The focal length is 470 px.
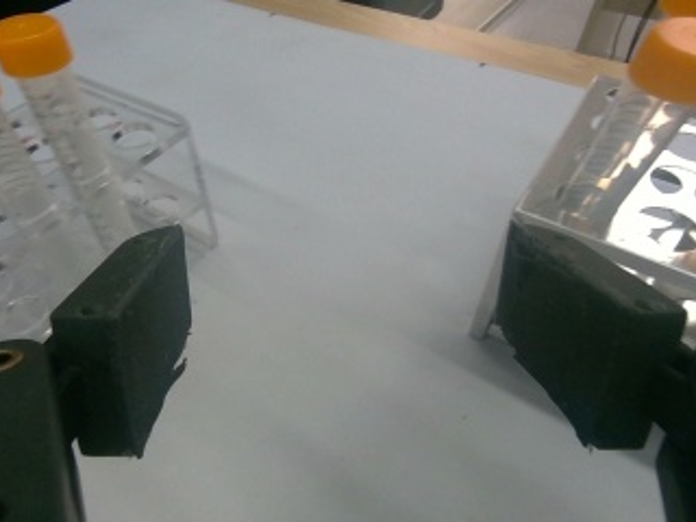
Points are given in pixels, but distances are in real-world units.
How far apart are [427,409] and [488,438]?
0.93 inches

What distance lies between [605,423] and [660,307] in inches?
0.82

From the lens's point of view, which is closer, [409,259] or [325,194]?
[409,259]

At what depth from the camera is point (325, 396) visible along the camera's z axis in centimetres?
18.7

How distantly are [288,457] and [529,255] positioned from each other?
0.396ft

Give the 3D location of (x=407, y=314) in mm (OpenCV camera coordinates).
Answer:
(26, 24, 215)

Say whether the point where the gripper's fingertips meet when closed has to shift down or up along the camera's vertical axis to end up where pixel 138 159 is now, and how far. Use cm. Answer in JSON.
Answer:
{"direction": "up", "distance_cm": 4.5}

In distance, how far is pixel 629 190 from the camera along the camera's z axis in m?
0.158

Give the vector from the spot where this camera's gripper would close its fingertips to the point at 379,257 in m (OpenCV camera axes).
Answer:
(0.015, -0.008, 0.124)

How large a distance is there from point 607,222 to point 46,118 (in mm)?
180

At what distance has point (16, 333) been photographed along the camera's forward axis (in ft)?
0.530

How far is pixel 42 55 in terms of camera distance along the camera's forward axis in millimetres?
130

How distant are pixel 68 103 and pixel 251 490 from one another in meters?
0.144

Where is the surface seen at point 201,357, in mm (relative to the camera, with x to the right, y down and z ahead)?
(-63, 41, 197)

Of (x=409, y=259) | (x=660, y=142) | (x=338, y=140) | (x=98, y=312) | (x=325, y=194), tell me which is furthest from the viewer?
(x=338, y=140)

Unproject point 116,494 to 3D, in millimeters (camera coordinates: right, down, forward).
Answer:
(-82, 83, 160)

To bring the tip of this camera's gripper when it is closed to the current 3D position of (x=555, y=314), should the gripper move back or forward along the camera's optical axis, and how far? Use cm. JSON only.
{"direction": "back", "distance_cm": 2.5}

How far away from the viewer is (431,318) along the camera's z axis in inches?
8.40

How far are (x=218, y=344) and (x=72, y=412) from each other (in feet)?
0.446

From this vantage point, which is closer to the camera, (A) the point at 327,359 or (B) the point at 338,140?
(A) the point at 327,359

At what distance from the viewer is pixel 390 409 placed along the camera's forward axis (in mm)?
185

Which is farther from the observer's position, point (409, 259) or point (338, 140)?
point (338, 140)

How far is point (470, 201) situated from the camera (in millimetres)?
266

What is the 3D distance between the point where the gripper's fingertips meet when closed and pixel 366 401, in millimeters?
89

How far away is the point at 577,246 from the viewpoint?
0.093m

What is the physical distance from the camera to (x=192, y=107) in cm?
32.6

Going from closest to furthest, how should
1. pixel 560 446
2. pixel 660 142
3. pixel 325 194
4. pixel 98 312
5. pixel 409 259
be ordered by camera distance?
pixel 98 312 < pixel 660 142 < pixel 560 446 < pixel 409 259 < pixel 325 194
